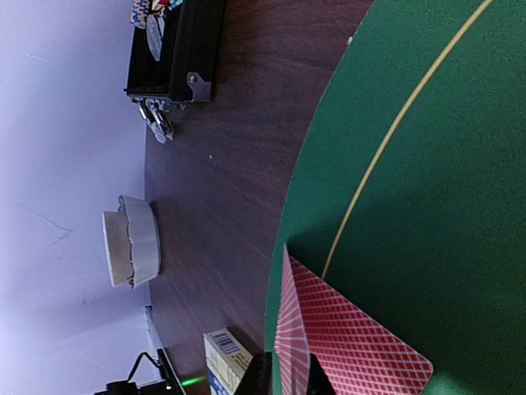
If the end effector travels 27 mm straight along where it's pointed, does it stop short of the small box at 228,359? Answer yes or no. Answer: yes
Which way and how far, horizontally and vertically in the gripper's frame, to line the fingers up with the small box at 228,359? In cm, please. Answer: left: 3.7 cm, down: 8.5 cm
